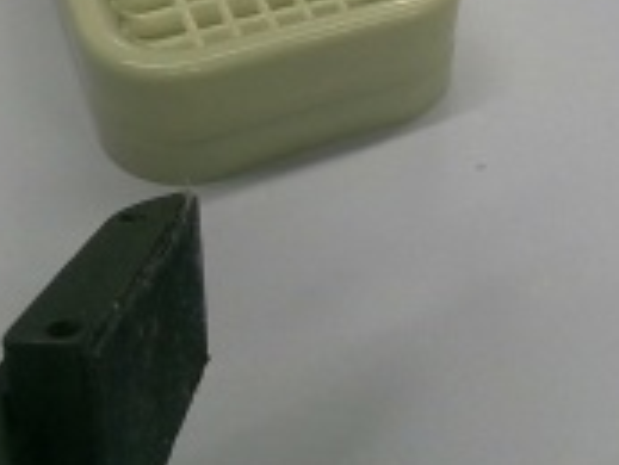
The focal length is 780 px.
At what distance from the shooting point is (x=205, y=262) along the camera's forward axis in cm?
16.3

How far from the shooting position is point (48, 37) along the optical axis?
19.8cm

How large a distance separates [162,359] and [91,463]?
1.8 centimetres

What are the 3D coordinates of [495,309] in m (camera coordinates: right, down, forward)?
(0.038, 0.016, 0.157)

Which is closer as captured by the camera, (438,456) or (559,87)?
(438,456)

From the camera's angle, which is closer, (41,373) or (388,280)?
(41,373)

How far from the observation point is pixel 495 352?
0.499 feet

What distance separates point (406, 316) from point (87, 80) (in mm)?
81

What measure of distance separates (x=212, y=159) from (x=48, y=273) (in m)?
0.04

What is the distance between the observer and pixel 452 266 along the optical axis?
0.16 m

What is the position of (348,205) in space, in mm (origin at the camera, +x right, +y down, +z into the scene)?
(9, -6, 171)

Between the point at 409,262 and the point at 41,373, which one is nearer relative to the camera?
the point at 41,373

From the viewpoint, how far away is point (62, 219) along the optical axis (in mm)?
169

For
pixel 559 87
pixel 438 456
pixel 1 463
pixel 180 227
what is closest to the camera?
pixel 1 463

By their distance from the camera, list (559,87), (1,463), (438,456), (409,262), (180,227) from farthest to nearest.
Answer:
(559,87) > (409,262) > (438,456) > (180,227) > (1,463)

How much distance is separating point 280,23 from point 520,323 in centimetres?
8.7

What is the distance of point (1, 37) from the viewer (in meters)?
0.20

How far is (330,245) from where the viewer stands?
6.50 inches

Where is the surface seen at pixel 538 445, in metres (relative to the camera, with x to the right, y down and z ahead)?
(0.042, 0.039, 0.142)

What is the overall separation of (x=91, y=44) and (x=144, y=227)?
0.07 meters

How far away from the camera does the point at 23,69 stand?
0.19 m

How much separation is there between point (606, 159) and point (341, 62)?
0.223 ft

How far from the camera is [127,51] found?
15.1 cm
